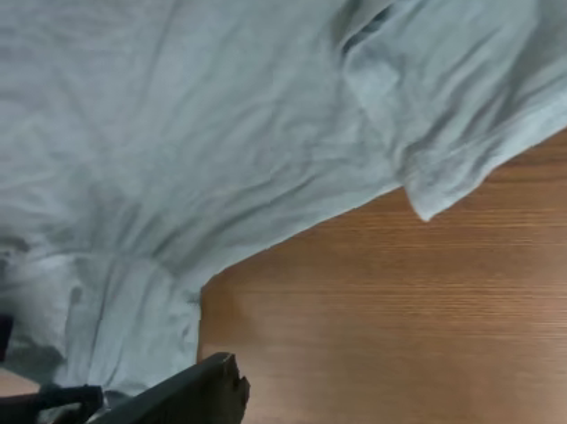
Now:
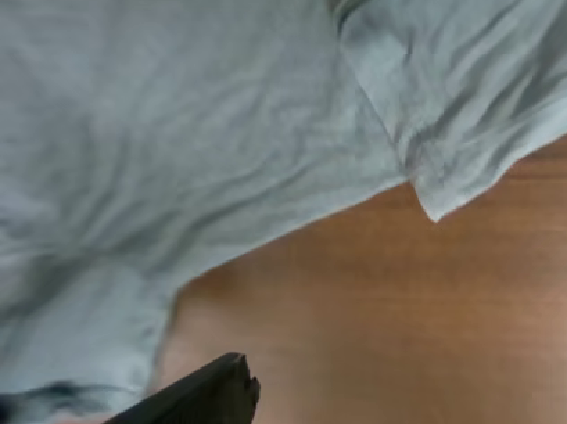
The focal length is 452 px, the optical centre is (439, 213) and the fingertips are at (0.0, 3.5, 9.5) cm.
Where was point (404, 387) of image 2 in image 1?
[403, 373]
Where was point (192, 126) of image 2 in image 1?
[214, 143]
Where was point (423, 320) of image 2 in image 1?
[417, 311]
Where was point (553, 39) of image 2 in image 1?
[521, 66]
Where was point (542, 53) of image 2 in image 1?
[512, 77]
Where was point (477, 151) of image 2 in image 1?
[460, 160]
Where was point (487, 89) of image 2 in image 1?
[467, 108]
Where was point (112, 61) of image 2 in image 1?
[146, 90]
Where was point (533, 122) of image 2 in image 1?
[506, 135]
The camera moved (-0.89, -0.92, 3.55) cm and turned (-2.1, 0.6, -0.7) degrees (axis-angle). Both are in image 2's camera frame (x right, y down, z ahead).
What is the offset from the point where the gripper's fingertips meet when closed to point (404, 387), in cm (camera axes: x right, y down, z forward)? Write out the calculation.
Same point in image 1: (403, 373)
Lens distortion: small
With the camera's turn undone = (403, 373) rotated by (2.1, -0.6, 0.7) degrees = (397, 354)
Disparity in y = 354 − 387 = -33 px
Pixels from centre = 354 − 213 = 141 px
Depth = (focal length × move down − pixels from centre × move ahead) ÷ disparity = (452 × (-0.92) − 141 × 3.55) ÷ (-33) = (-415.84 − 500.55) ÷ (-33) = -916.39 ÷ (-33) = 27.8 cm
Right of the camera = (x − centre x) × depth ÷ focal length = (404 − 439) × 27.8 ÷ 452 = -2.2 cm
Down from the camera = (y − centre y) × depth ÷ focal length = (387 − 213) × 27.8 ÷ 452 = 10.7 cm
Offset = (right, down, depth) − fingertips = (-2.2, 10.7, 27.8) − (0.0, 3.5, 9.5) = (-2.2, 7.2, 18.3) cm
Between the fingers? no
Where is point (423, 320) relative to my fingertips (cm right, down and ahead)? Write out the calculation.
Same point in image 1: (417, 311)
Lens distortion: small
With the camera's turn undone = (417, 311) rotated by (2.1, -0.6, 0.7) degrees = (411, 294)
Disparity in y = 294 − 320 = -26 px
Pixels from centre = 294 − 213 = 81 px
Depth = (focal length × move down − pixels from centre × move ahead) ÷ disparity = (452 × (-0.92) − 81 × 3.55) ÷ (-26) = (-415.84 − 287.55) ÷ (-26) = -703.39 ÷ (-26) = 27.1 cm
Right of the camera = (x − centre x) × depth ÷ focal length = (423 − 439) × 27.1 ÷ 452 = -1.0 cm
Down from the camera = (y − centre y) × depth ÷ focal length = (320 − 213) × 27.1 ÷ 452 = 6.4 cm
Offset = (right, down, depth) − fingertips = (-1.0, 6.4, 27.1) − (0.0, 3.5, 9.5) = (-1.0, 2.9, 17.6) cm
Between the fingers? no
